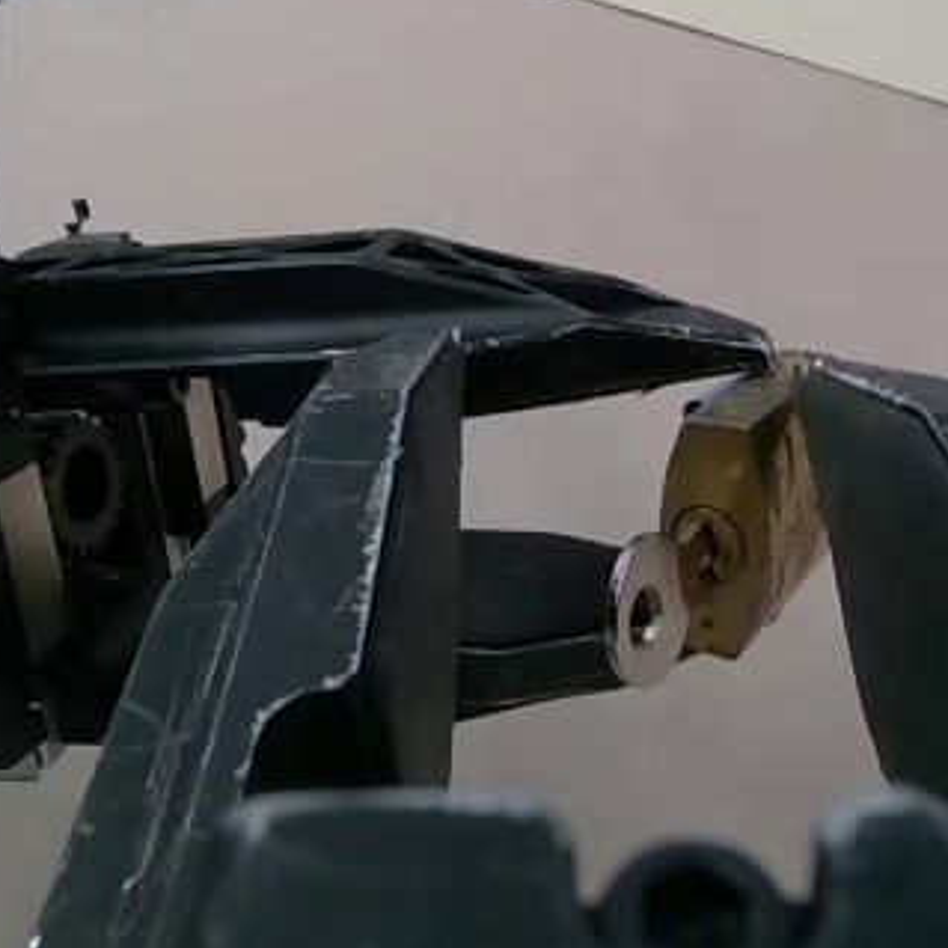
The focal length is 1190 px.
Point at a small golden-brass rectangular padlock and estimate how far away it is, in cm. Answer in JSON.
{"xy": [747, 509], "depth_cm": 12.6}
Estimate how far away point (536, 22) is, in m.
0.41
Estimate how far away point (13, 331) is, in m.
0.13
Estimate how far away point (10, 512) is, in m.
0.12
